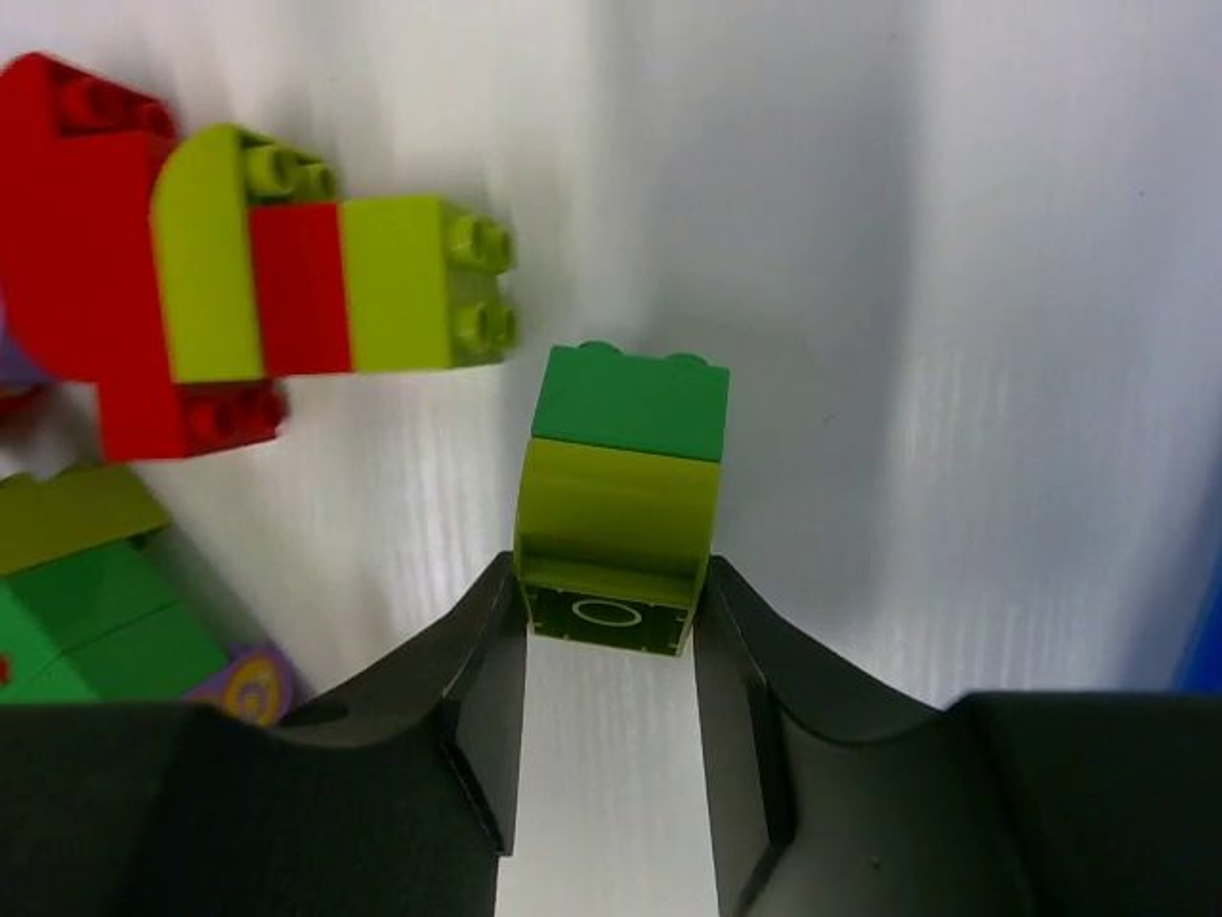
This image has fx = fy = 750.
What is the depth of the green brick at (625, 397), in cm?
12.6
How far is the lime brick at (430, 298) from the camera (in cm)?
13.4
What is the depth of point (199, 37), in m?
0.166
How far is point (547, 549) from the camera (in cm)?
12.5
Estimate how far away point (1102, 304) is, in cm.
14.3
